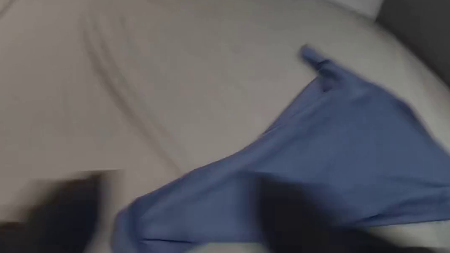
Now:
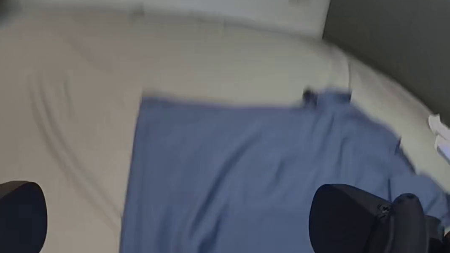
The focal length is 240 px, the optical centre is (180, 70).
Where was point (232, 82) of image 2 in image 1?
[300, 45]
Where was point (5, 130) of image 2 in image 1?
[49, 64]
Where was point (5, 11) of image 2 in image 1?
out of view
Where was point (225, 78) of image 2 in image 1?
[292, 40]
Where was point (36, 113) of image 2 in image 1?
[87, 47]
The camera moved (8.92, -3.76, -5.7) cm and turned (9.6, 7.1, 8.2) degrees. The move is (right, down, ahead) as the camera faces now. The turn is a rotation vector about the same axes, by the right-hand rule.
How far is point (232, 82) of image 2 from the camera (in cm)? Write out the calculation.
Match in image 1: (300, 45)
Lens distortion: too large to triangulate
Estimated depth ≈ 69.8 cm
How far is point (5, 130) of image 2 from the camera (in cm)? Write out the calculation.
Match in image 1: (49, 64)
Lens distortion: too large to triangulate
Estimated depth ≈ 37.5 cm
